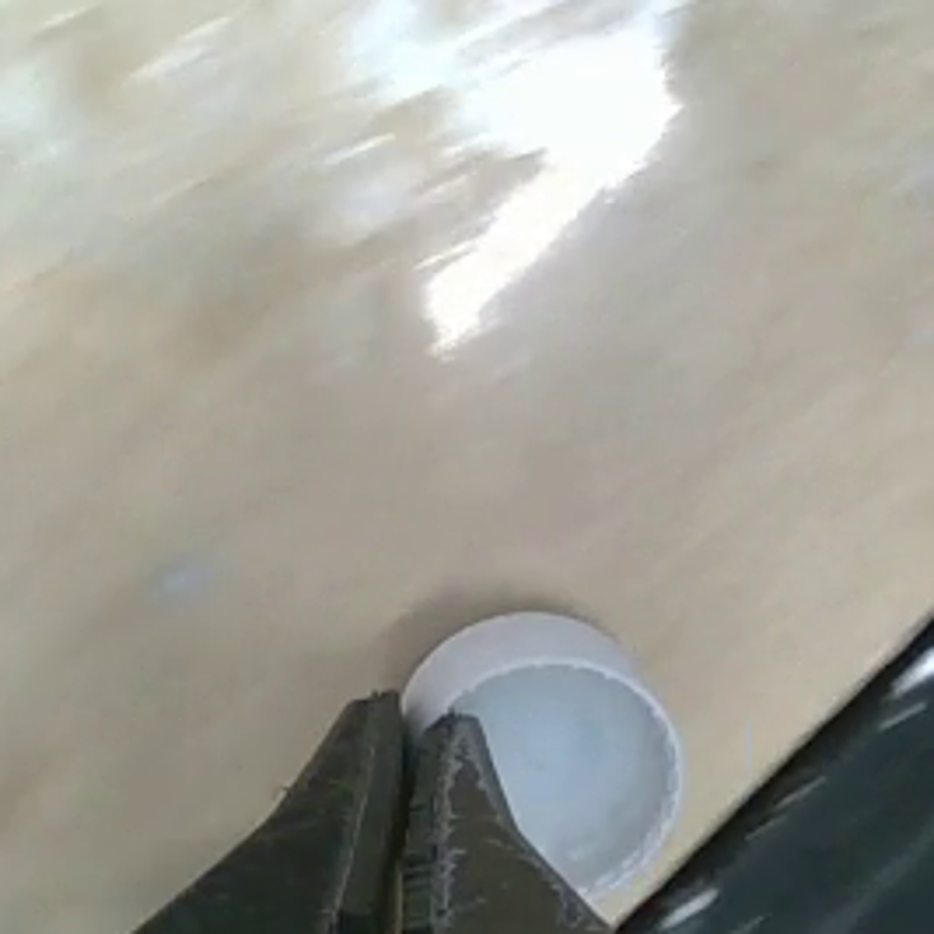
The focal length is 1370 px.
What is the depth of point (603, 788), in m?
0.157
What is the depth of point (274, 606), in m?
0.151
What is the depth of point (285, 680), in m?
0.154
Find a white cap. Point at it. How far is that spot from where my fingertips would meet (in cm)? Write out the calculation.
Where the fingertips would meet: at (411, 733), depth ≈ 14.8 cm
White cap: at (585, 750), depth ≈ 15.5 cm
Ahead = object depth - fingertip depth = 15.5 - 14.8 = 0.7 cm
Right of the fingertips ≈ 1.9 cm
Down from the fingertips ≈ 0.3 cm
Distance = sqrt(ahead^2 + right^2 + down^2) = sqrt(0.7^2 + 1.9^2 + 0.3^2) = 2.0 cm
